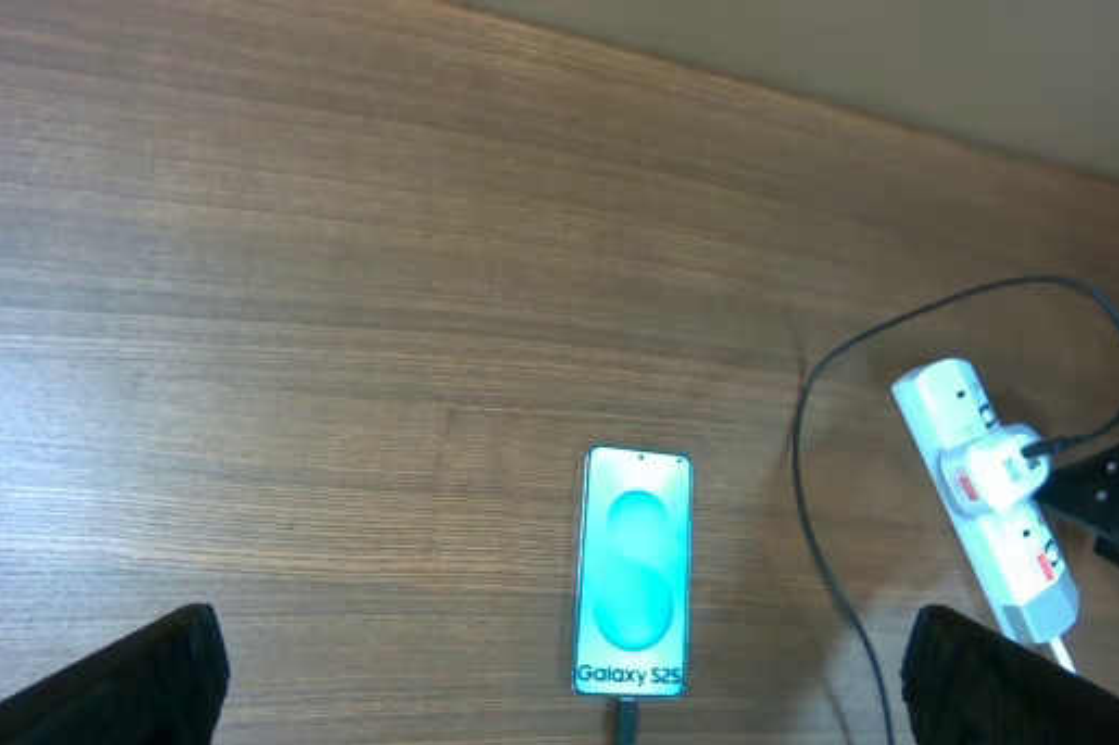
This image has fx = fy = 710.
Which half of the picture (right or left) would you mask so that the white adapter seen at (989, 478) disappears?
right
Which half of the photo should I crop off to remove the white adapter, right or left?
right
